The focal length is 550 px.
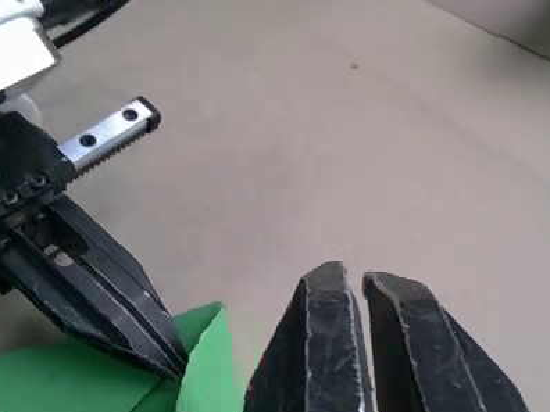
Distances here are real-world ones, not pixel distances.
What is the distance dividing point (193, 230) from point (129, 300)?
1.87 inches

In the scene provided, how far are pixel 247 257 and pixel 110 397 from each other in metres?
0.068

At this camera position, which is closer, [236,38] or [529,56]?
[529,56]

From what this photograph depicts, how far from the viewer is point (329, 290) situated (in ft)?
0.265

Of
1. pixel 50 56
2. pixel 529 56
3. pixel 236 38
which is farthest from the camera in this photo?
pixel 236 38

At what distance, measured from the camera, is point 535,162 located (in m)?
0.202

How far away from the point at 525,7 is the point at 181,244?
202 mm

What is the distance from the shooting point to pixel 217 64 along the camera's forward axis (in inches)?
11.32

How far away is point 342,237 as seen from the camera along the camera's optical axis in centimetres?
20.4

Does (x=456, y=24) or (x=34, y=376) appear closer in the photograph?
(x=34, y=376)

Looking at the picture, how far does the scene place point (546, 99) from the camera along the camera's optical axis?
0.220m

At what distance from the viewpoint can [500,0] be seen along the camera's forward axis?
0.268 metres

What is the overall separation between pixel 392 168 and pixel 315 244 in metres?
0.046

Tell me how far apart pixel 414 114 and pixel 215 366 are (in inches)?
5.30

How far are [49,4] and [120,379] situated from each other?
0.121m

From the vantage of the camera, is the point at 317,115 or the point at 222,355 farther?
the point at 317,115

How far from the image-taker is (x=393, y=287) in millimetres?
84

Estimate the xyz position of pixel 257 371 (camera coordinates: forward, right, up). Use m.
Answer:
(0.071, -0.002, -0.022)

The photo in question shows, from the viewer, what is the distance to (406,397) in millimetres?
67

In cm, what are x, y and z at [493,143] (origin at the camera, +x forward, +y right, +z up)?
(21.3, 8.8, 2.5)

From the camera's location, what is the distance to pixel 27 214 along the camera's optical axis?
0.183 metres

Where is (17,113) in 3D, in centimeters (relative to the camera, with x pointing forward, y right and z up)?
(18.4, -8.3, 3.0)

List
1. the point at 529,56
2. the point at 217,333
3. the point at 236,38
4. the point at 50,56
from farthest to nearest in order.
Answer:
the point at 236,38, the point at 529,56, the point at 217,333, the point at 50,56
